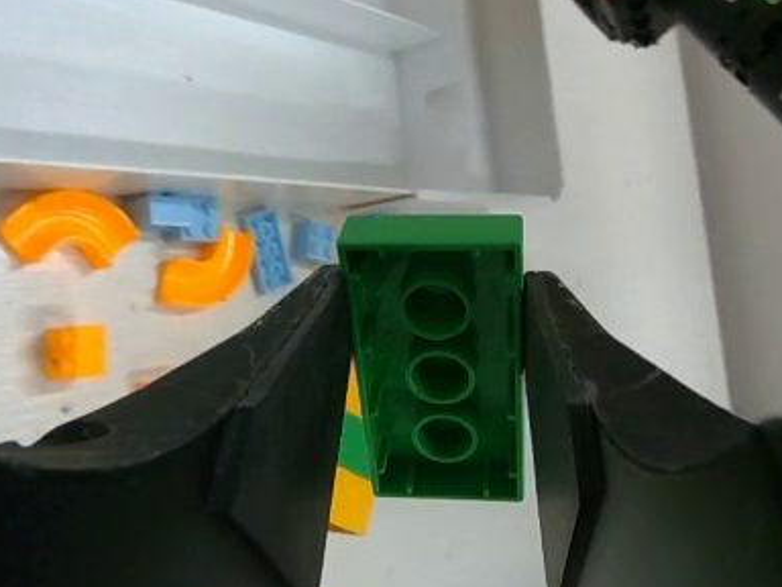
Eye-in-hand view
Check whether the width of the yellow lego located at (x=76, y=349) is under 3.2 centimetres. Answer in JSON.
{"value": true}
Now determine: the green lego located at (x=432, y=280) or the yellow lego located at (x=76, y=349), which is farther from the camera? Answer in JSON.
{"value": "yellow lego"}
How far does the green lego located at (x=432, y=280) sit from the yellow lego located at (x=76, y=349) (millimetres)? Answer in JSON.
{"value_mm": 149}
